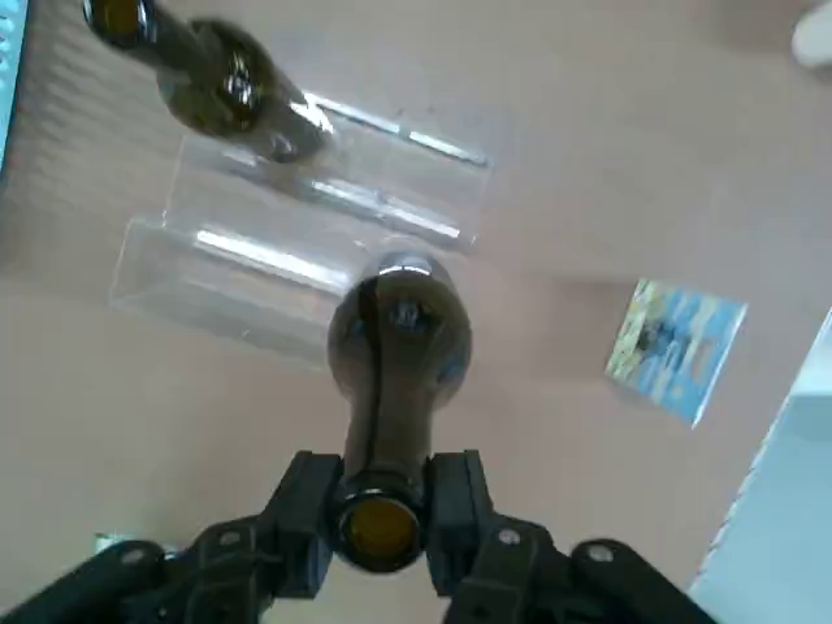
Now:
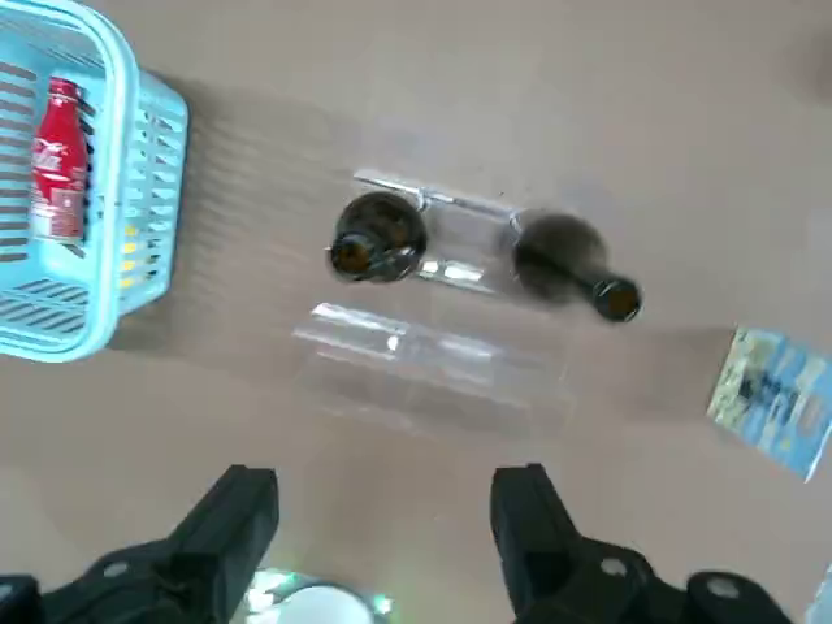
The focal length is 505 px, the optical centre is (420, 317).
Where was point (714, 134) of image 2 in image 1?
[623, 70]
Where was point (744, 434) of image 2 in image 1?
[638, 387]
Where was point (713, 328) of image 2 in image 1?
[612, 283]
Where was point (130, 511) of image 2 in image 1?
out of view
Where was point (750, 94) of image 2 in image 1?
[660, 32]
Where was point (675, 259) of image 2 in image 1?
[579, 201]
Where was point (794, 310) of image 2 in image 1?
[695, 265]
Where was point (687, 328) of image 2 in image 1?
[588, 277]
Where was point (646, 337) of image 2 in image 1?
[546, 284]
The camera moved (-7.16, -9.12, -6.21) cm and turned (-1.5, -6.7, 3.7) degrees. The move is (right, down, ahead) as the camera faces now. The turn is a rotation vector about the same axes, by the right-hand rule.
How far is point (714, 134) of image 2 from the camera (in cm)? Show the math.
Match in image 1: (623, 70)
Lens distortion: small
Corrected for the turn = (623, 70) rotated by (1.5, 6.7, -3.7) degrees = (680, 24)
Disparity in y = 24 - 134 = -110 px
Pixels from centre = 24 - 317 = -293 px
Depth = (focal length · move down - pixels from centre · move ahead) / disparity = (505 · (-9.12) - (-293) · (-6.21)) / (-110) = (-4605.6 - 1819.53) / (-110) = -6425.13 / (-110) = 58.4 cm
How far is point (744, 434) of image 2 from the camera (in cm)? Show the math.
Match in image 1: (638, 387)
Lens distortion: small
Corrected for the turn = (638, 387) rotated by (1.5, 6.7, -3.7) degrees = (715, 360)
Disparity in y = 360 - 434 = -74 px
Pixels from centre = 360 - 317 = 43 px
Depth = (focal length · move down - pixels from centre · move ahead) / disparity = (505 · (-9.12) - 43 · (-6.21)) / (-74) = (-4605.6 - (-267.03)) / (-74) = -4338.57 / (-74) = 58.6 cm
